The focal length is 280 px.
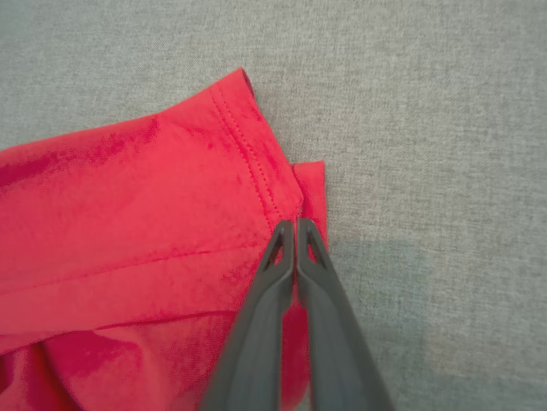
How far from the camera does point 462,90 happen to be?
11.3 cm

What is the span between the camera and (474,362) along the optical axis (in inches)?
3.88

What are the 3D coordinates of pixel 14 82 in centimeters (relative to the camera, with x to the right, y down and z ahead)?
(-17.2, -8.1, 18.2)

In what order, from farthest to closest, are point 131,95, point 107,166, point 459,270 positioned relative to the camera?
1. point 131,95
2. point 107,166
3. point 459,270

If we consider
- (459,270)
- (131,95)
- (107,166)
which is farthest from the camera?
(131,95)

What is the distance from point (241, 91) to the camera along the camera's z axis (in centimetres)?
11.9

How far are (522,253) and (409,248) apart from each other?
0.134ft

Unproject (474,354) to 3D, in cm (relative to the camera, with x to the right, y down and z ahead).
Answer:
(7.5, 5.5, 9.9)

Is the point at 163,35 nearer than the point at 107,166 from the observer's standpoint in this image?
No

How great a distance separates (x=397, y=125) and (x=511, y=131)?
0.044m

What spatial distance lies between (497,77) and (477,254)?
0.244 feet

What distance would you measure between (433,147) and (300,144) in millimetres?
55

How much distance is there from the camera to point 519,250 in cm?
10.0

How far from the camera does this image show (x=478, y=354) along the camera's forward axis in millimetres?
99

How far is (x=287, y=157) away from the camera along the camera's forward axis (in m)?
0.126

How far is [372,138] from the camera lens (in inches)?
4.67

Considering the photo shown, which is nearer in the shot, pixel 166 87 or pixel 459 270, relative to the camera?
pixel 459 270

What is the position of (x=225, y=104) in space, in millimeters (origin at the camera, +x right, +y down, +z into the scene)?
(-21, -44, 121)

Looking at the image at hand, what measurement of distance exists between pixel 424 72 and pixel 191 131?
106 mm

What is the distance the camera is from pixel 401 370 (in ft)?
0.341

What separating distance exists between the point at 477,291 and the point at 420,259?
0.023 meters

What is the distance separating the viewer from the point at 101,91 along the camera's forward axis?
0.524 ft
